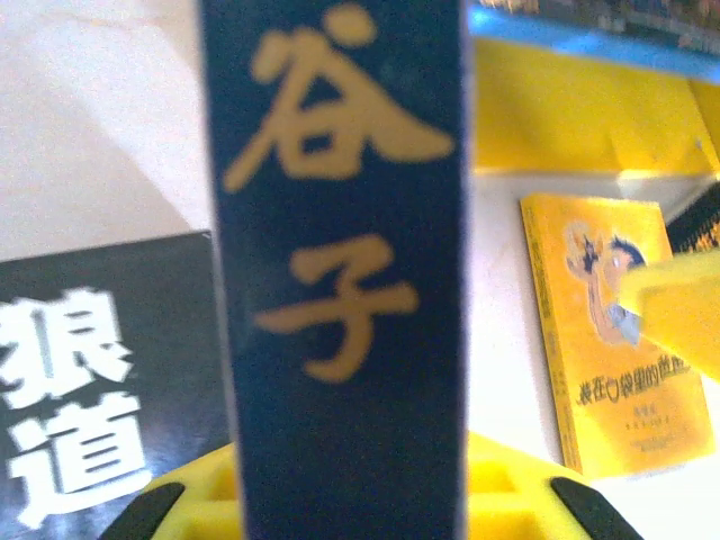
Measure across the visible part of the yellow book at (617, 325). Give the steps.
True size ≈ 21.1 cm
Edge pixels: (596, 198), (642, 470)
Apparent size = √((642 − 596)² + (470 − 198)²) = 276 px
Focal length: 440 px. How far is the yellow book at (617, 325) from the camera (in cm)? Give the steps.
Depth = focal length × true size / apparent size = 440 × 21.1 / 276 = 33.6 cm
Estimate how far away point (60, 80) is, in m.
0.24
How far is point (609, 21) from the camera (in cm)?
18.6
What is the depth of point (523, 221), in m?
0.35
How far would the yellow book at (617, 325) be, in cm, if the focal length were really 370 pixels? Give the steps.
Depth = focal length × true size / apparent size = 370 × 21.1 / 276 = 28.3 cm
